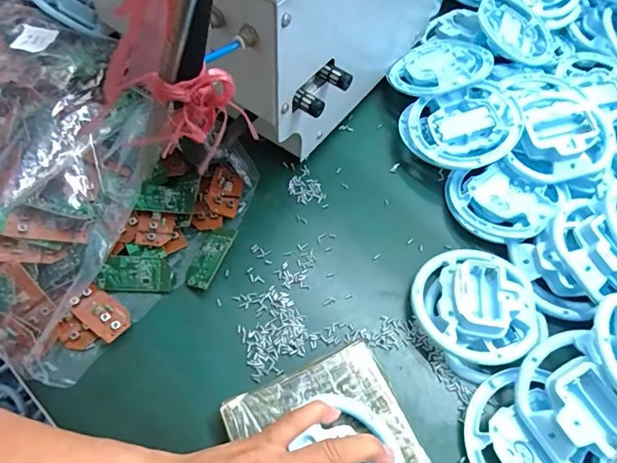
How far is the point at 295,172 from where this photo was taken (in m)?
0.472

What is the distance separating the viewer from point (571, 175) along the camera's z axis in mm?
438

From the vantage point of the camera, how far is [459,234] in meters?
0.450

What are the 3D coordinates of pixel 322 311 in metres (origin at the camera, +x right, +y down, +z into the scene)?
(0.012, 0.068, 0.400)

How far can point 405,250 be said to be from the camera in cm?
43.5

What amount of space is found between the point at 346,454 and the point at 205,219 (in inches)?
9.52

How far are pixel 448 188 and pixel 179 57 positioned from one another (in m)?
0.332

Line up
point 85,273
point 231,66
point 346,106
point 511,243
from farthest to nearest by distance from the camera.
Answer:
point 346,106 > point 511,243 > point 85,273 > point 231,66

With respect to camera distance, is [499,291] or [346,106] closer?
[499,291]

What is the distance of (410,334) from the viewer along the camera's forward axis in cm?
39.2

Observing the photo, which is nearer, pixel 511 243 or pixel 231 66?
pixel 231 66

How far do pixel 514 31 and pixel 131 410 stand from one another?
0.553 metres

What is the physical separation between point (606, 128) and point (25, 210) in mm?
523

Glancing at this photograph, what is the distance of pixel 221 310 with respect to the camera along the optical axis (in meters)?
0.394

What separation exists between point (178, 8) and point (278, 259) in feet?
0.877

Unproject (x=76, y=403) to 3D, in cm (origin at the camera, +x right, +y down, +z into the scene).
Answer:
(-17.4, 12.9, 35.1)

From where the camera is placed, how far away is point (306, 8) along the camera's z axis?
0.318 meters

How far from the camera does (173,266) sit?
1.356 feet

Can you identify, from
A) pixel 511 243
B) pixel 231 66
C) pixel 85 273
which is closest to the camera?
pixel 231 66

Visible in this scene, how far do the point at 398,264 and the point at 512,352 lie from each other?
11.8cm

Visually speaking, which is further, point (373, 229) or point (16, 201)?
point (373, 229)

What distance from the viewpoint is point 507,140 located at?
44.5 centimetres

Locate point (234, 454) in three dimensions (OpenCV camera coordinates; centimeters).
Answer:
(-4.5, 13.6, 28.5)
